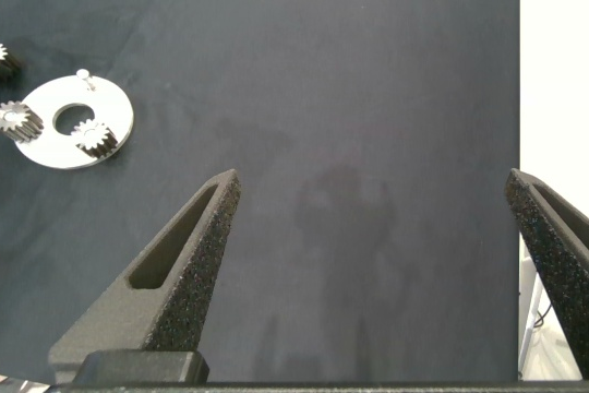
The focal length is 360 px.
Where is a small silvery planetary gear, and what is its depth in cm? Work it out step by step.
Pixel: (13, 119)
Edges: (7, 136), (26, 106)
Size in the image = sqrt((26 - 7)**2 + (136 - 106)**2) = 36 px
Real size ~ 4.3 cm
Depth = focal length * real size / size in the image = 360 * 4.3 / 36 = 43.0 cm
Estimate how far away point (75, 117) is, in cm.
47.1
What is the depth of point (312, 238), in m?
0.454
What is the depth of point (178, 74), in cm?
51.5
